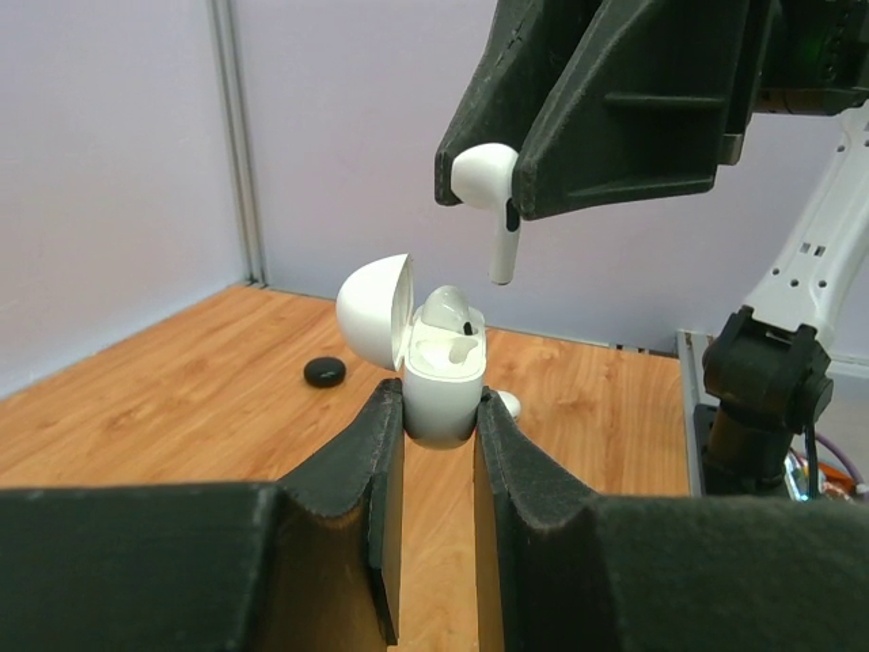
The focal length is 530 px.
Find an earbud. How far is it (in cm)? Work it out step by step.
Position in the image: (444, 309)
Edge pixels: (425, 301), (468, 313)
Size in the image = √((468 − 425)² + (313 − 301)²) = 45 px
Physical size ≈ 1.1 cm
Depth = focal length × physical size / size in the image = 530 × 1.1 / 45 = 13.0 cm
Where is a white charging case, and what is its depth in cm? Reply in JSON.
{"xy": [382, 326], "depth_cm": 12.4}
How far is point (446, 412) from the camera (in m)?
0.122
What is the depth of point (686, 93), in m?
0.139
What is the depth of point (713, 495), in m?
0.456
